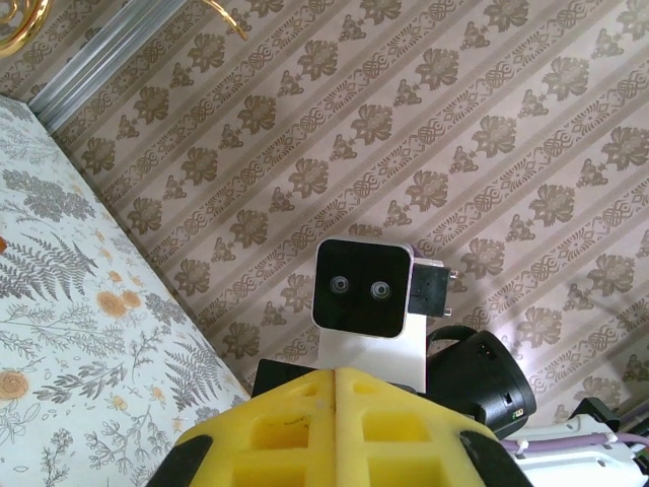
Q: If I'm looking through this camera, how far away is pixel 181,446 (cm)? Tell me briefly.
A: In camera coordinates, pixel 181,446 has a depth of 6.2 cm.
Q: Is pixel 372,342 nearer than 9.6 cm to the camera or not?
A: no
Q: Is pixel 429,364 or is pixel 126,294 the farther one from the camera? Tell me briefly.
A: Given pixel 429,364 and pixel 126,294, the farther one from the lens is pixel 126,294.
